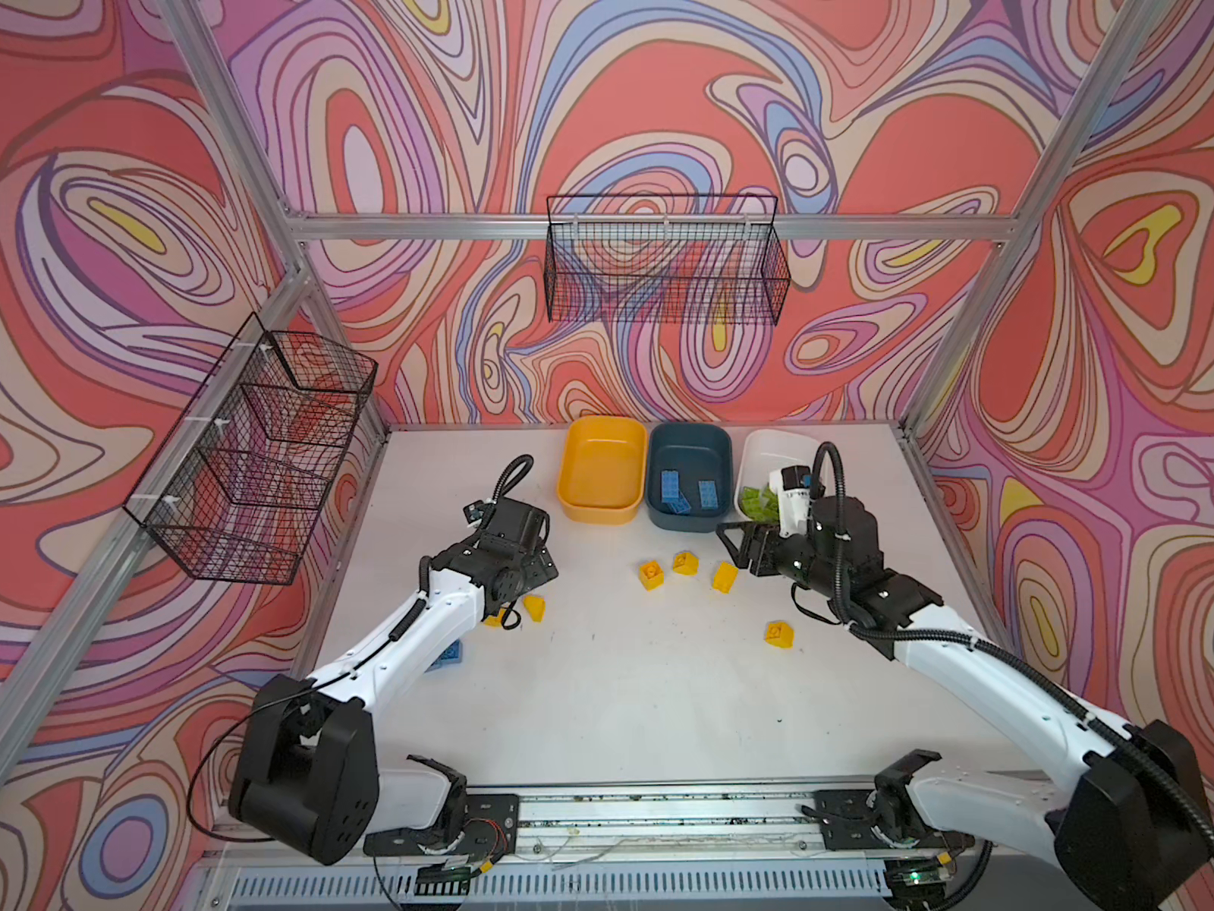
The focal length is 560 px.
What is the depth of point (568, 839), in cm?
73.7
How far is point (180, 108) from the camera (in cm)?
73.2
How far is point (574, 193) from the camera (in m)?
0.915
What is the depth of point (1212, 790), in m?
0.637
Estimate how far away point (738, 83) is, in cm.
81.1
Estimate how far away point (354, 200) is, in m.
0.912
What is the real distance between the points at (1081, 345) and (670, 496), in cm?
67.5
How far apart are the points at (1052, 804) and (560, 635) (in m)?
0.650
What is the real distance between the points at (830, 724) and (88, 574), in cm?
94.2
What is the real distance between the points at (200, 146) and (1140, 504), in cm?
134.4
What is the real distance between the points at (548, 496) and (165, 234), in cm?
66.8
